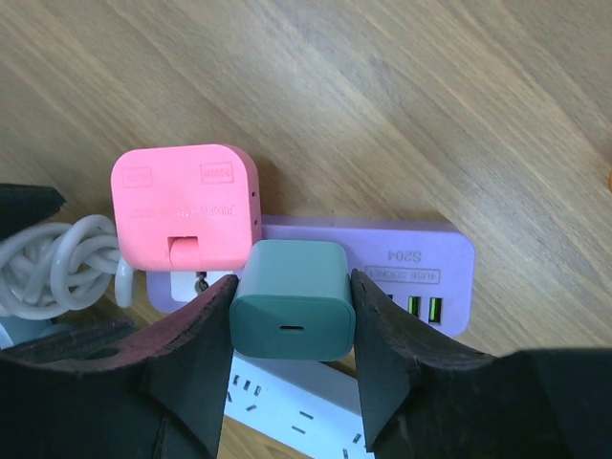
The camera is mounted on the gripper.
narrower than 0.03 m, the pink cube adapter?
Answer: no
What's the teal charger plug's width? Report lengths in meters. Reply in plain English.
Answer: That'd be about 0.038 m.
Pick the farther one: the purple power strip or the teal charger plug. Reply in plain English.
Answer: The purple power strip is the more distant one.
